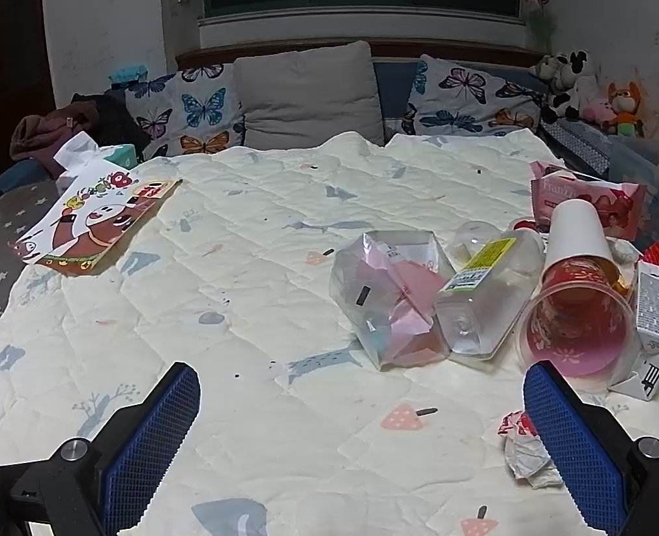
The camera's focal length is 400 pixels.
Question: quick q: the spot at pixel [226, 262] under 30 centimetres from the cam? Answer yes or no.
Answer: No.

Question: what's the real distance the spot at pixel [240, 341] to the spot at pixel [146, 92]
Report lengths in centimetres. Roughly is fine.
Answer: 170 centimetres.

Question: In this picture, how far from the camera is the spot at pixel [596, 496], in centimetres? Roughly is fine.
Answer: 6 centimetres.

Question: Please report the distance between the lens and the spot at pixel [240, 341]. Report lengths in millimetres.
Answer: 329 millimetres.

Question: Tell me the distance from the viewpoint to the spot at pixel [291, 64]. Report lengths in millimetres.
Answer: 1546 millimetres.

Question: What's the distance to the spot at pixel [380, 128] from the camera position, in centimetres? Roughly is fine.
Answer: 164 centimetres.

